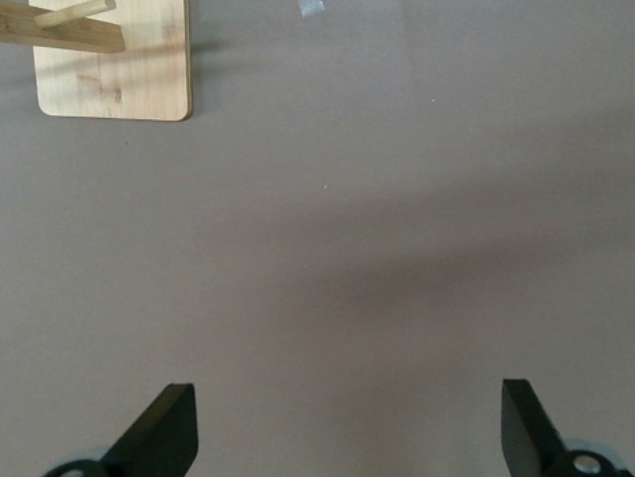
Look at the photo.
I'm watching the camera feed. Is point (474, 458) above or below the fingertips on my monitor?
Point (474, 458) appears below the fingertips in the picture.
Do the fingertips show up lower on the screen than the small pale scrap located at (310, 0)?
Yes.
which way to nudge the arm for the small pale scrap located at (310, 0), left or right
The answer is left.
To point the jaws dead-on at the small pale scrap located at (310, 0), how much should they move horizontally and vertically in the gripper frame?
It's 0.066m left and 0.229m up in the gripper's frame.
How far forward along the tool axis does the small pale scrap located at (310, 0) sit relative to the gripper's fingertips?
Approx. 0.380m.
